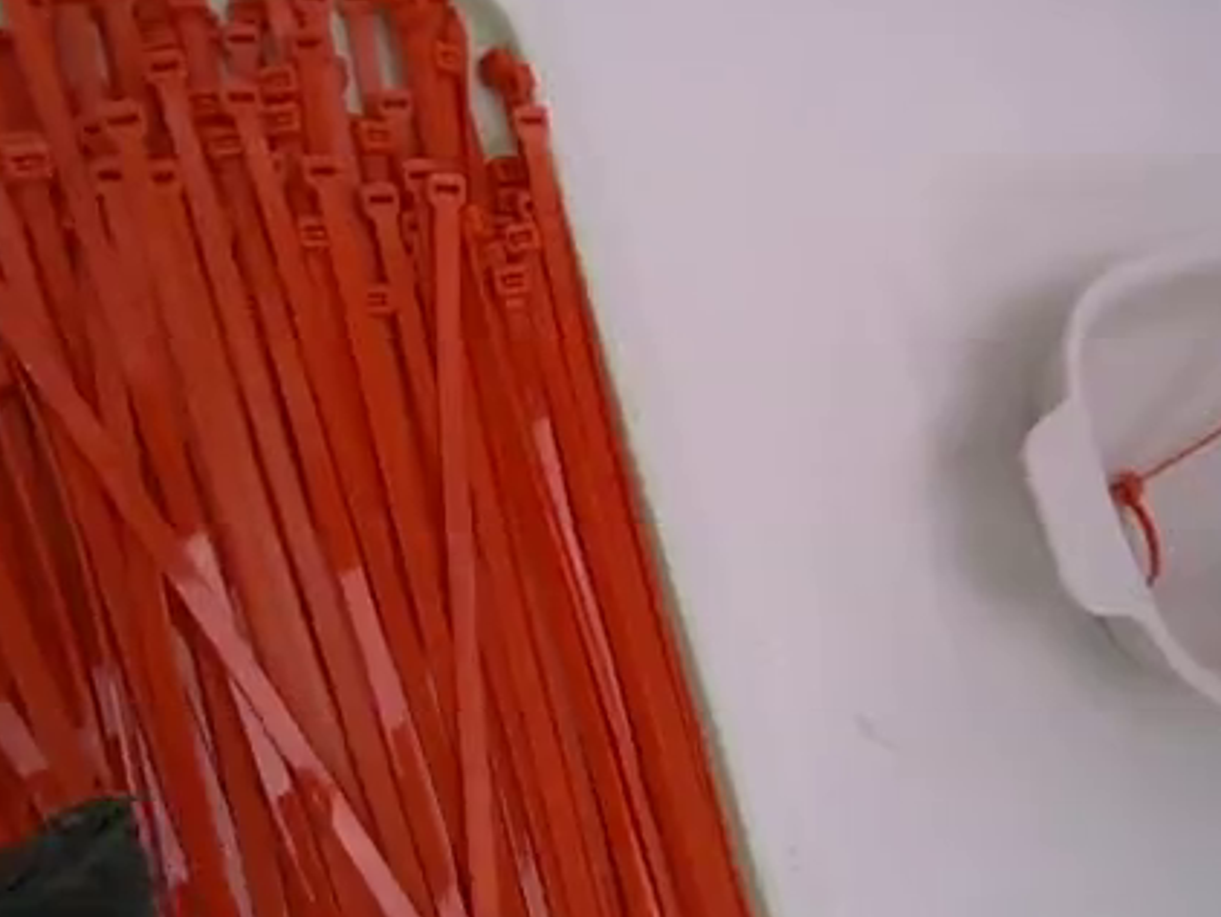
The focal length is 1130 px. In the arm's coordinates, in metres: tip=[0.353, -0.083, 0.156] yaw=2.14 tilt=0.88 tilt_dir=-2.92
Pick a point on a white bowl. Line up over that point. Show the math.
White bowl: at (1074, 522)
Spot straight below the gripper: (393, 855)
Offset right in the picture ~ 0.175 m
Offset up in the picture ~ 0.086 m
Picture right, in the arm's axes = (cos(yaw), sin(yaw)) = (cos(2.14), sin(2.14)) = (-0.539, 0.842)
Picture up, in the arm's axes = (-sin(yaw), cos(yaw)) = (-0.842, -0.539)
Move = offset right * picture right + offset up * picture up = 0.175 * (-0.539, 0.842) + 0.086 * (-0.842, -0.539) = (-0.167, 0.101) m
New position = tip + move = (0.353, -0.083) + (-0.167, 0.101) = (0.186, 0.018) m
Distance to move = sqrt((-0.167)**2 + 0.101**2) = 0.195 m
Already lined up (within 0.02 m)? 0.195 >= 0.02, so no
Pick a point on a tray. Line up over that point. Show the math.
Tray: at (493, 15)
Spot straight below the gripper: (393, 855)
Offset right in the picture ~ 0.008 m
Offset up in the picture ~ 0.224 m
Picture right, in the arm's axes = (cos(yaw), sin(yaw)) = (cos(2.14), sin(2.14)) = (-0.539, 0.842)
Picture up, in the arm's axes = (-sin(yaw), cos(yaw)) = (-0.842, -0.539)
Move = offset right * picture right + offset up * picture up = 0.008 * (-0.539, 0.842) + 0.224 * (-0.842, -0.539) = (-0.193, -0.114) m
New position = tip + move = (0.353, -0.083) + (-0.193, -0.114) = (0.160, -0.197) m
Distance to move = sqrt((-0.193)**2 + (-0.114)**2) = 0.224 m
Already lined up (within 0.02 m)? 0.224 >= 0.02, so no
